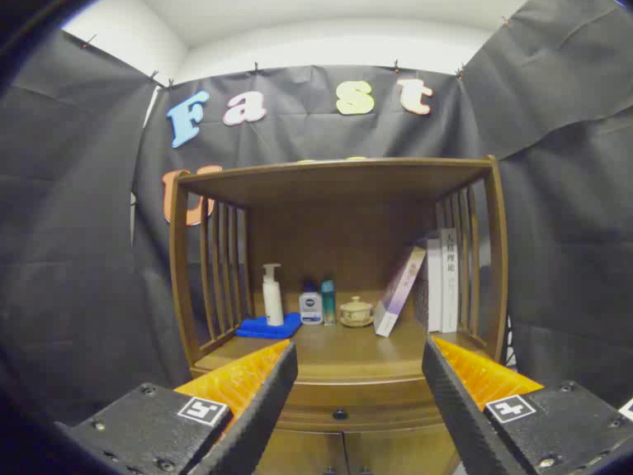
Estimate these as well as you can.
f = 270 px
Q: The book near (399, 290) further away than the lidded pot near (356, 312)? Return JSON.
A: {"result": false}
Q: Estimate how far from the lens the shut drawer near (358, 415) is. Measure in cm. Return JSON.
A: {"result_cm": 34.8}
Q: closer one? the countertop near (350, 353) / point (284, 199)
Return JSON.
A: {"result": "countertop near (350, 353)"}
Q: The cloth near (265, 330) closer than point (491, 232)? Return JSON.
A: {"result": false}
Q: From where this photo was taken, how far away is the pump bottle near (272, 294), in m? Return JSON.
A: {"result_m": 0.662}
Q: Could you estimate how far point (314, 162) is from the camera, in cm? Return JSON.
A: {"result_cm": 40.4}
